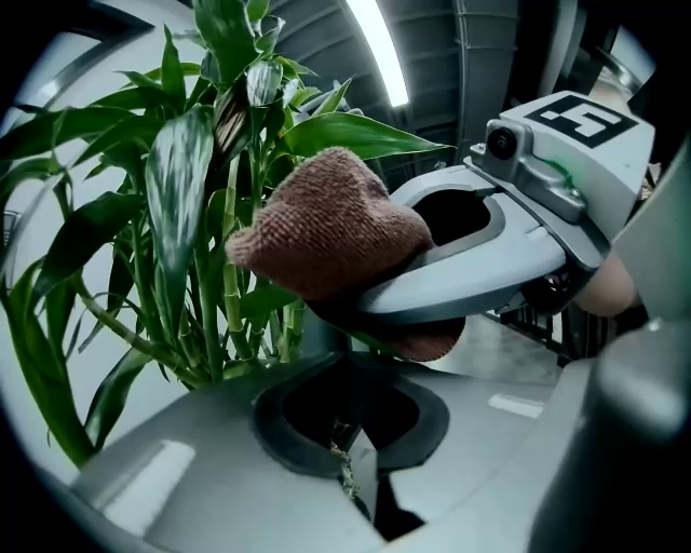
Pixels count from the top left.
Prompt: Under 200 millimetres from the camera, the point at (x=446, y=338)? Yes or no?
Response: Yes

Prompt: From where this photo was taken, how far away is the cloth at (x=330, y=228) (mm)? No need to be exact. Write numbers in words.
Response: Fifty-seven millimetres

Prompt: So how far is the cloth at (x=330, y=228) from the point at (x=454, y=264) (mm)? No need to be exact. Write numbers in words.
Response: Sixty-three millimetres

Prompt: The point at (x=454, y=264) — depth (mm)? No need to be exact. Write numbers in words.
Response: Seventy-three millimetres

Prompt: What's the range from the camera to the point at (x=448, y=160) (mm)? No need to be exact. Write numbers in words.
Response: Two thousand two hundred thirty-seven millimetres

